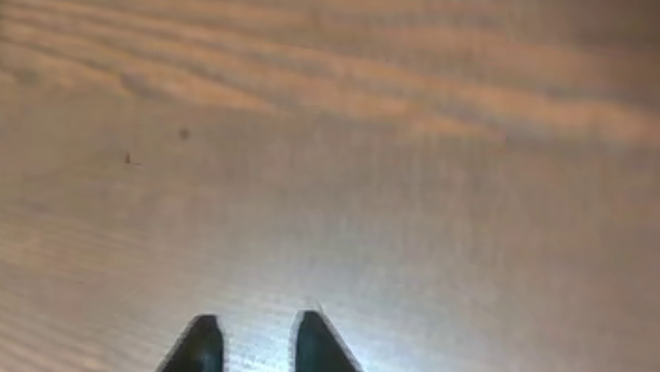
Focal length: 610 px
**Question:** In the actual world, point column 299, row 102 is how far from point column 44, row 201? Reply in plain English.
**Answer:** Close to 16.7 centimetres.

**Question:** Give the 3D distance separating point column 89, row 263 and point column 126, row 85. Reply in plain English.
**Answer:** I get 10.4 centimetres.

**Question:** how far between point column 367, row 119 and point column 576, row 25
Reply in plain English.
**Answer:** It's about 10.1 centimetres.

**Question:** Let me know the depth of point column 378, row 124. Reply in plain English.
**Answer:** Approximately 30.0 centimetres.

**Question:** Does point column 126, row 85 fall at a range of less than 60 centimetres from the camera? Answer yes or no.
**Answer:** yes

